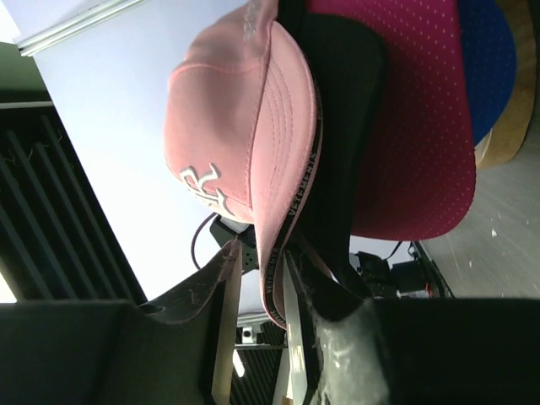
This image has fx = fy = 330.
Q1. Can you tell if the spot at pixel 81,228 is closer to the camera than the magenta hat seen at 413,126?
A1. no

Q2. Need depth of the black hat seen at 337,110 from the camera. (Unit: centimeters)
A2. The camera is 14.3 cm from the black hat seen at 337,110.

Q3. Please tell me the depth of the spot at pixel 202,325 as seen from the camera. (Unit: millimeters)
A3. The depth is 67 mm.

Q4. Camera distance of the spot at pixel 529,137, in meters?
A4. Around 0.195 m.

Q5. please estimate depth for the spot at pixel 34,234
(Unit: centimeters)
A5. 225.8 cm, roughly.

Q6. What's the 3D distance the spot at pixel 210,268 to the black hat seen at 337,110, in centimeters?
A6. Just about 8.7 cm.

